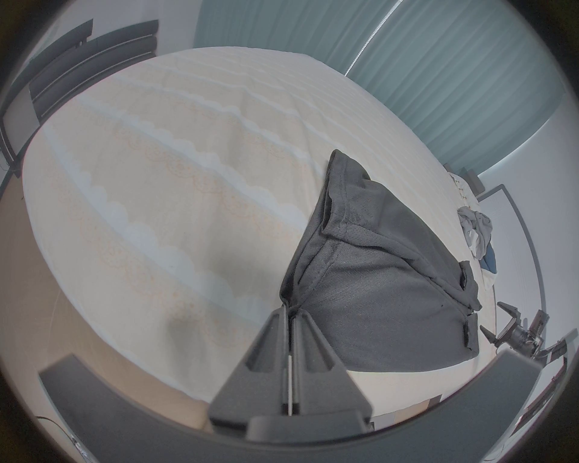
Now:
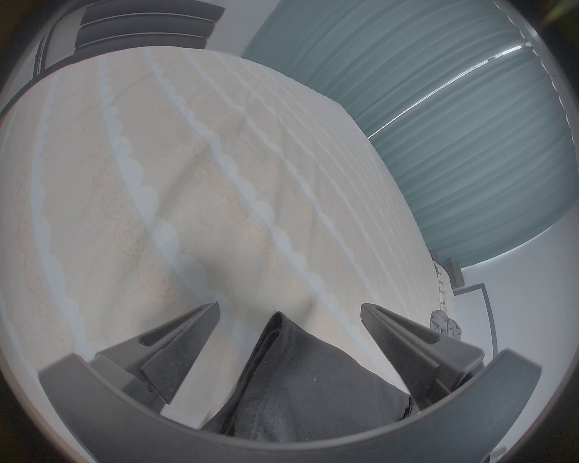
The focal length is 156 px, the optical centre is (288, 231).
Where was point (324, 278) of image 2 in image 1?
[344, 144]
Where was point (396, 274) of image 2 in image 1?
[405, 161]
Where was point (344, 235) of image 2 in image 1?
[348, 127]
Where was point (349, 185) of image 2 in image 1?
[339, 103]
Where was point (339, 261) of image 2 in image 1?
[350, 139]
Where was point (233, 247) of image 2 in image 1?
[285, 125]
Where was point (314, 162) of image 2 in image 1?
[308, 92]
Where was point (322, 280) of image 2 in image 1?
[343, 145]
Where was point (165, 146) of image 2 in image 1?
[221, 93]
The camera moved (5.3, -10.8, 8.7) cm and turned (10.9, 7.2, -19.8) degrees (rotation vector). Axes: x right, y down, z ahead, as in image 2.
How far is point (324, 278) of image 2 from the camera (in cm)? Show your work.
Match in image 1: (344, 144)
Lens distortion: too large to triangulate
Estimated depth ~ 15.9 cm
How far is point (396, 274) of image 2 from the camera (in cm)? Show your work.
Match in image 1: (405, 161)
Lens distortion: too large to triangulate
Estimated depth ~ 30.6 cm
